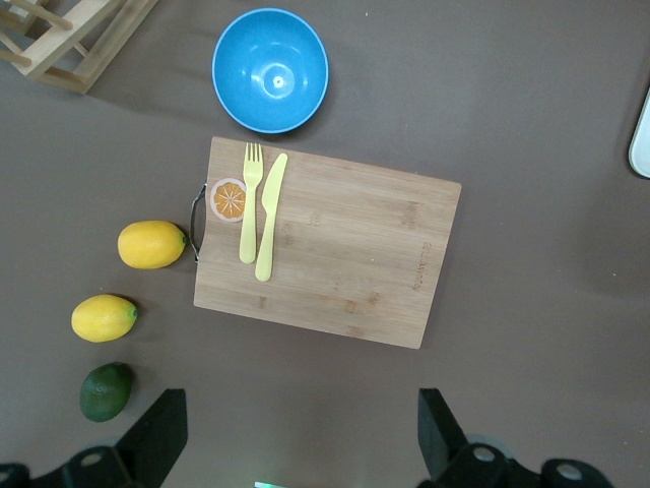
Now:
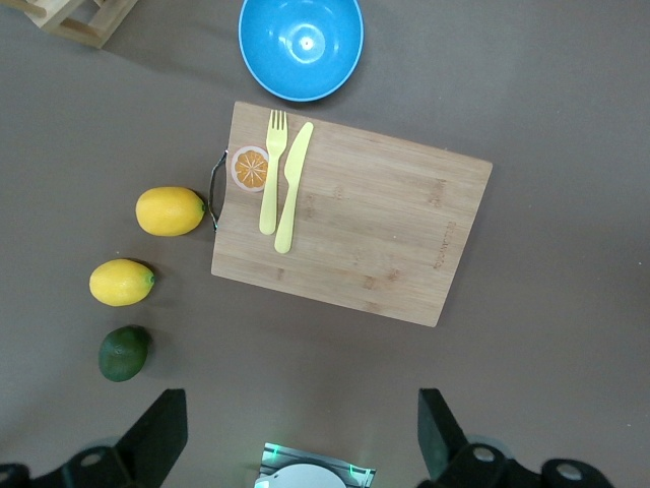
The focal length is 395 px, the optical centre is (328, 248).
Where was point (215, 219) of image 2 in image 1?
[196, 250]
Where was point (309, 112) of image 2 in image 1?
[283, 144]
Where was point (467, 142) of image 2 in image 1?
[436, 166]
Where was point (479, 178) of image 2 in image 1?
[450, 199]
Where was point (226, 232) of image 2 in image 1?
[208, 263]
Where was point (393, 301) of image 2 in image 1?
[375, 324]
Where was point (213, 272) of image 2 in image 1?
[196, 304]
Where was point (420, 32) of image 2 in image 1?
[383, 66]
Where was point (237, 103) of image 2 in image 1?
[214, 138]
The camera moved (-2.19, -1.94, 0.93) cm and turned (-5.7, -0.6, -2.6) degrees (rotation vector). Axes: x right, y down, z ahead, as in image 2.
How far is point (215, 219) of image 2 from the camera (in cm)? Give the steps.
Match in image 1: (196, 250)
Lens distortion: small
With the camera's turn undone = (196, 250) rotated by (5.7, 0.6, 2.6) degrees = (201, 205)
Shift in x = 201 - 215 = -14 px
Pixels from centre = 201 - 328 = -127 px
Depth = (focal length * move right - pixels from centre * move ahead) / shift = (395 * (-2.19) - (-127) * 0.93) / (-14) = (-865.05 - (-118.11)) / (-14) = -746.94 / (-14) = 53.4 cm
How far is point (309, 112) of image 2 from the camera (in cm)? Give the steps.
Match in image 1: (283, 144)
Lens distortion: small
With the camera's turn undone = (283, 144) rotated by (5.7, 0.6, 2.6) degrees = (292, 99)
Shift in x = 292 - 309 = -17 px
Pixels from centre = 292 - 328 = -36 px
Depth = (focal length * move right - pixels from centre * move ahead) / shift = (395 * (-2.19) - (-36) * 0.93) / (-17) = (-865.05 - (-33.48)) / (-17) = -831.57 / (-17) = 48.9 cm
